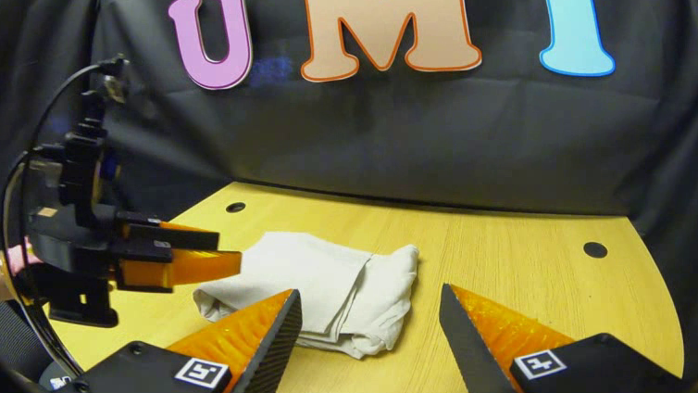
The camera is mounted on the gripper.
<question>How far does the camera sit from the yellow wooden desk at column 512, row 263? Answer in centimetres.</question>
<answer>~47.8 centimetres</answer>
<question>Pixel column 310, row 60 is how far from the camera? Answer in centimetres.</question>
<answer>~56.6 centimetres</answer>
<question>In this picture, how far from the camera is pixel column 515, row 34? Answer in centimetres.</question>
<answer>~41.8 centimetres</answer>
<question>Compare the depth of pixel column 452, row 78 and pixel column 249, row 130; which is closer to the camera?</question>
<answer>pixel column 452, row 78</answer>
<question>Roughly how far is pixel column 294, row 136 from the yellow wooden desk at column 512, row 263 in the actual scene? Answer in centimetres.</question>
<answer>~58.4 centimetres</answer>
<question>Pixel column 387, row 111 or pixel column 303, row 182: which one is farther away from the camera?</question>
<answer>pixel column 303, row 182</answer>
